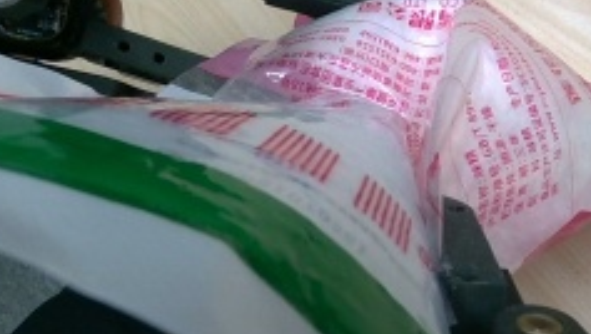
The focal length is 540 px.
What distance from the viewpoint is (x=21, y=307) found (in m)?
1.085

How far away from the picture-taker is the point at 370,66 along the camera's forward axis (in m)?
0.136

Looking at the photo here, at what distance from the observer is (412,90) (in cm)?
13.3

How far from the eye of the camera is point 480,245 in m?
0.089

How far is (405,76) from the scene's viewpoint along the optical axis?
13.4 cm

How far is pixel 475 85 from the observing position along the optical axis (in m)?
0.132

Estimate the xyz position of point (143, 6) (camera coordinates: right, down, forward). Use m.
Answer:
(-0.088, -0.095, 0.345)

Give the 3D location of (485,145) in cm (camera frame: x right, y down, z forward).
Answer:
(4.8, -0.5, 13.2)

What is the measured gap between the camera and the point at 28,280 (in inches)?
43.48

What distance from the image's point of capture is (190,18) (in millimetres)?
328

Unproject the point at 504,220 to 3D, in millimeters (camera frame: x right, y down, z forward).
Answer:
(57, 15, 142)

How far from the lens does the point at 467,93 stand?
0.132 m
